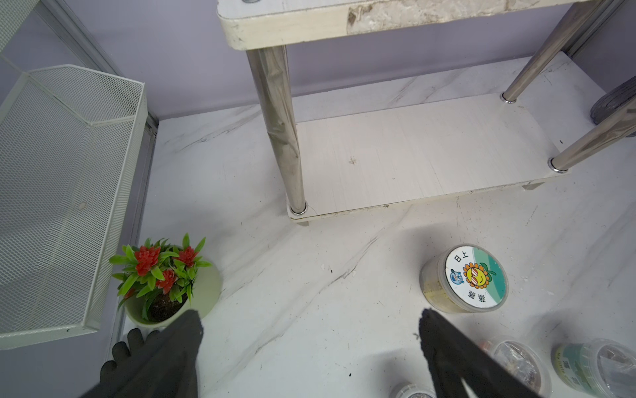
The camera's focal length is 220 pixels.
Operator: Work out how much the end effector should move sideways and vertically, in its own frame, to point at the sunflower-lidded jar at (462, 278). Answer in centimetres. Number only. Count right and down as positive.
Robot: (20.1, 13.9)
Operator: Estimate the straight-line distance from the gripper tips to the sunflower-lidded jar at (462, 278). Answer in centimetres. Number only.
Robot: 29.1
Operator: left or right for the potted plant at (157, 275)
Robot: left
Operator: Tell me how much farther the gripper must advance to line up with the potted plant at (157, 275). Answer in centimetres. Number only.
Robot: 11.8
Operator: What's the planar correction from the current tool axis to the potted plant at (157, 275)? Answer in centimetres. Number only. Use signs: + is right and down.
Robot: (-16.9, 9.4)
